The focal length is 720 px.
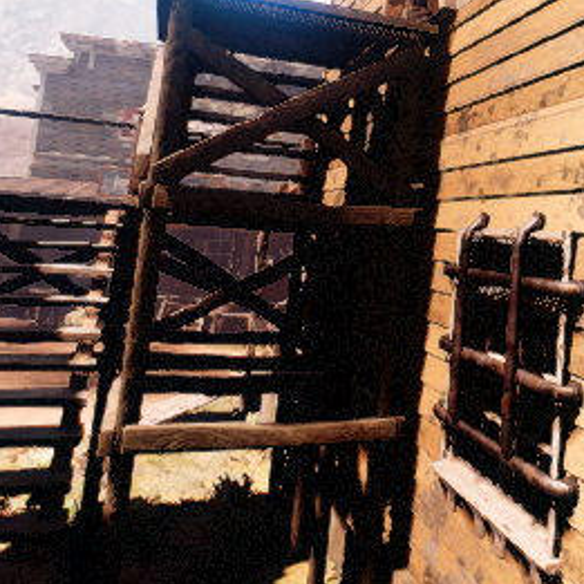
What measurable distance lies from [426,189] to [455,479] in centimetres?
209

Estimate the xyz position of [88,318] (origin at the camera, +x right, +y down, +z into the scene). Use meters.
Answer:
(-1.56, 0.13, 6.48)

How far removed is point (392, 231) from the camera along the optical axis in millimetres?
5130

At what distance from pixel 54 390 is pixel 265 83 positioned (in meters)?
2.73

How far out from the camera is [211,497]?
9.53 m

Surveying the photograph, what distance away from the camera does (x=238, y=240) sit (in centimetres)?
2481

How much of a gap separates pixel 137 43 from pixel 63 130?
3.60 meters

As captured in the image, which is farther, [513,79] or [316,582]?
[316,582]

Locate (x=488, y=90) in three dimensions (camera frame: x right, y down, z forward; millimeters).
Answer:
(1230, -1267, 4277)

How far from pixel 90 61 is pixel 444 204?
71.7 ft

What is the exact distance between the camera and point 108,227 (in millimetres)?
7107

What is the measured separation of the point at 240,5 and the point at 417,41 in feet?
4.19

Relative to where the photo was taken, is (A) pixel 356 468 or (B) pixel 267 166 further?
(B) pixel 267 166

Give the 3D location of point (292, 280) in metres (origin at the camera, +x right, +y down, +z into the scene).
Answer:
(0.05, -0.19, 9.22)

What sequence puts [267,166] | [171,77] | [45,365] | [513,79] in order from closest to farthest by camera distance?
[513,79]
[171,77]
[45,365]
[267,166]

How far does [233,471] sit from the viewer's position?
10734 millimetres

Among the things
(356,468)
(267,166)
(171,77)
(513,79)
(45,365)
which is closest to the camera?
(513,79)

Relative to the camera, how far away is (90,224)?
708 centimetres

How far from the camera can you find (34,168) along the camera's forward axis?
2470 cm

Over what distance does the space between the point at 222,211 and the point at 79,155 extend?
21.1m

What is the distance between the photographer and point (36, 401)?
5750 millimetres

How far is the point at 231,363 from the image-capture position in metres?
7.65
